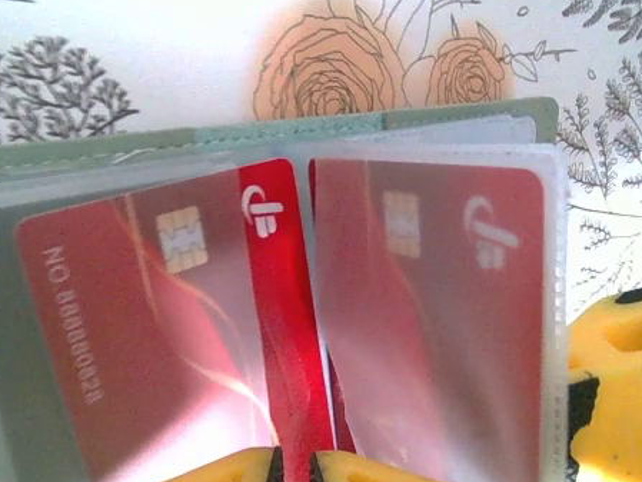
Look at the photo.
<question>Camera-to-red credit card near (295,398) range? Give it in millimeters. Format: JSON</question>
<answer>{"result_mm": 119}</answer>
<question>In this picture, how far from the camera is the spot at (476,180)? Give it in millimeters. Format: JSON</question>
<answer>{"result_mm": 75}</answer>
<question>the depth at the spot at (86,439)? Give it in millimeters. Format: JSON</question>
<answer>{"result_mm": 89}</answer>
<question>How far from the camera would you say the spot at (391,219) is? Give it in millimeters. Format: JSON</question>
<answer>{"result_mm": 93}</answer>
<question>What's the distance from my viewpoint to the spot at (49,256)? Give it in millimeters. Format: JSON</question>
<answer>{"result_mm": 83}</answer>
